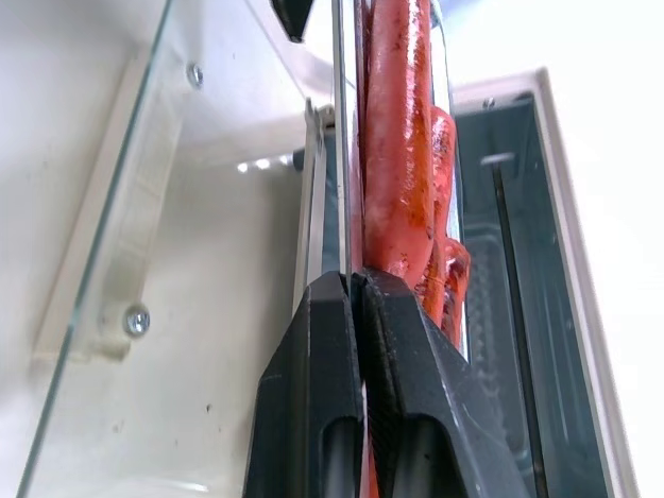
Any idea how far the point at (111,129) is from the point at (426,448)? Give it in mm.
190 mm

Would you say the point at (111,129) sits under 340 mm away from the camera? (yes/no)
yes

Which one's nearer, the point at (348,247) or the point at (426,448)?
the point at (426,448)

Can you tell how far the point at (344,105) is from the camera? Give it in mm.
106 mm

Estimate the real-world distance between the point at (458,307) and the point at (420,76). Give it in mm.
69 mm

How much distance separates the camera from the point at (420,76)? Give it in mm.
113 mm

Quick one: how much further out is the point at (458,307) than the point at (378,247)? Give it in mm.
32 mm

